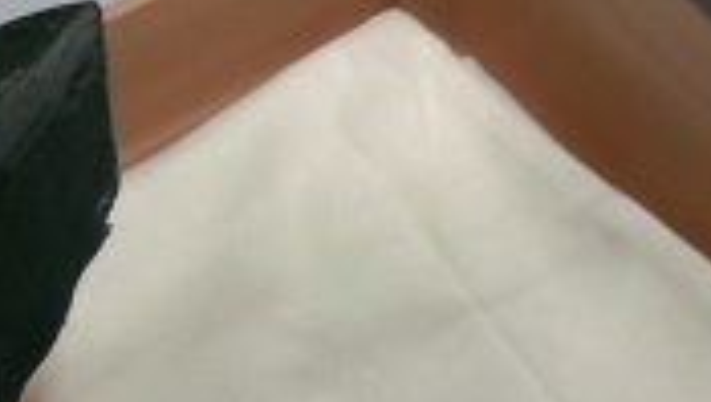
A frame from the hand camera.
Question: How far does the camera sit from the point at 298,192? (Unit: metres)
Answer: 0.220 metres

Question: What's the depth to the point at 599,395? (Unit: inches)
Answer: 7.7 inches

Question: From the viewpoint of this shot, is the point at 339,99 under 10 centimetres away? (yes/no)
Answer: no

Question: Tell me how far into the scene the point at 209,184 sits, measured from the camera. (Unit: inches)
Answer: 8.8 inches

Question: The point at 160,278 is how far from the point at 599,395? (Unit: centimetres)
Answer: 10.5 centimetres

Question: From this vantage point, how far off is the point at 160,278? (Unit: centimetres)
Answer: 21.8 centimetres

